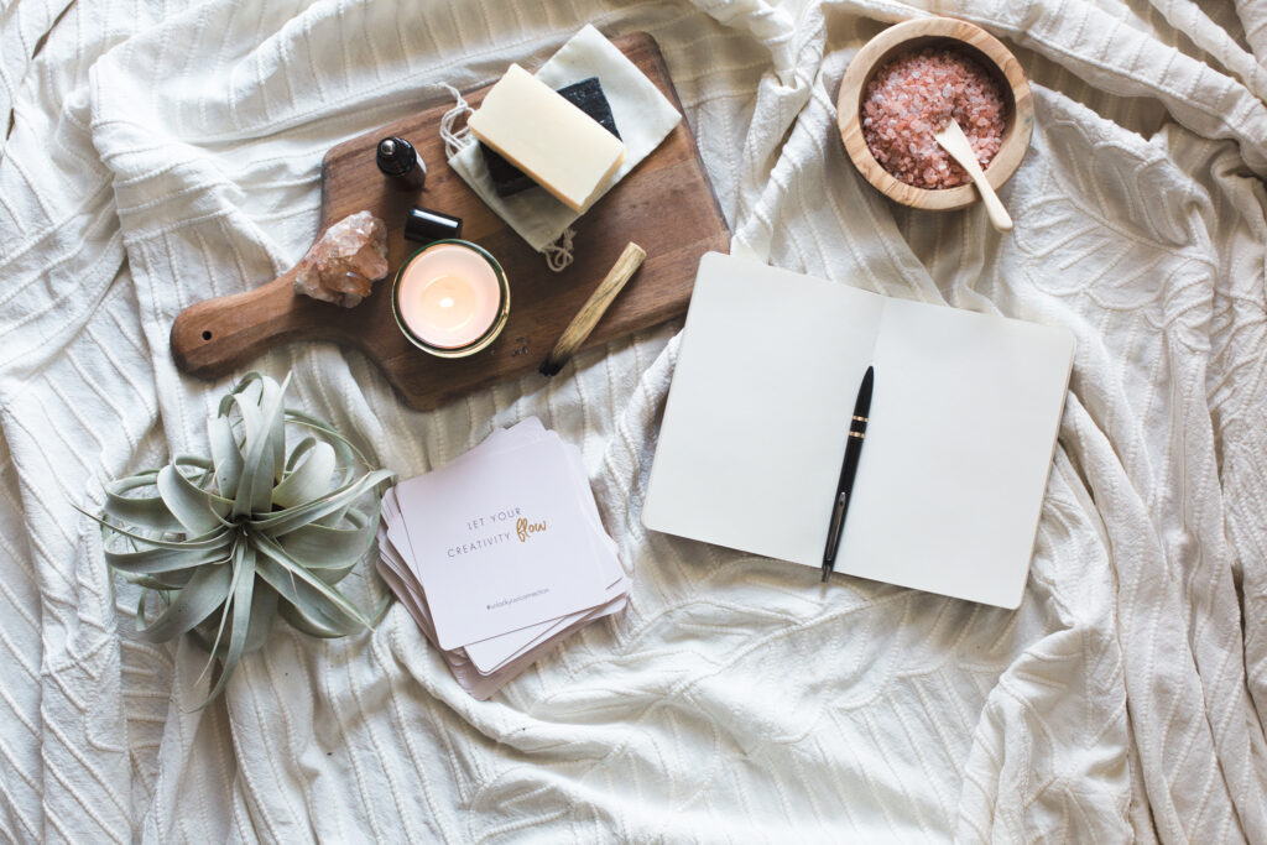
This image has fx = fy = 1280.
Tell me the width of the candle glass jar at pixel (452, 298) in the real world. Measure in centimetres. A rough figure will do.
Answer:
About 7 centimetres
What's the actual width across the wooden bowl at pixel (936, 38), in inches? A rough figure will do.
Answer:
About 5 inches
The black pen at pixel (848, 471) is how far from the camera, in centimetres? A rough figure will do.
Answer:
About 81 centimetres
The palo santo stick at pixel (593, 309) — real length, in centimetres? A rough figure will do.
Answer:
About 10 centimetres
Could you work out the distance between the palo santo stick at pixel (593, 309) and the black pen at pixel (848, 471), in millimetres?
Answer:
About 192 millimetres
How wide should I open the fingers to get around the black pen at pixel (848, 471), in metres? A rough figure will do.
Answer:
About 0.01 metres
